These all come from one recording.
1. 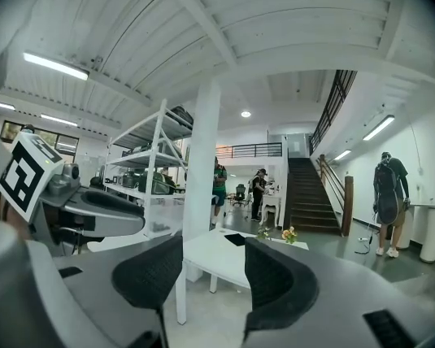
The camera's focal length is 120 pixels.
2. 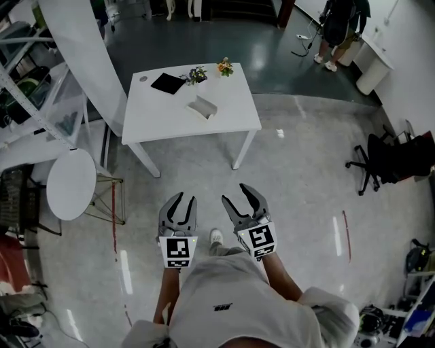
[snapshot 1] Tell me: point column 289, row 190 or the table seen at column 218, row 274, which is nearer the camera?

The table seen at column 218, row 274

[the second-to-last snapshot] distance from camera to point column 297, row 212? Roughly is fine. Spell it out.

Two hundred eighty-two centimetres

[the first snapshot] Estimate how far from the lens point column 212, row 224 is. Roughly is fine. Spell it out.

Two hundred seventy-two centimetres

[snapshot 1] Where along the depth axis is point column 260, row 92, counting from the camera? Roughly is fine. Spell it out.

Four hundred ninety-seven centimetres

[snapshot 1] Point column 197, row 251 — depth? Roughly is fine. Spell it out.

Sixty-eight centimetres

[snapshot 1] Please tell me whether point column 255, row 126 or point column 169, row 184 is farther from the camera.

Point column 255, row 126

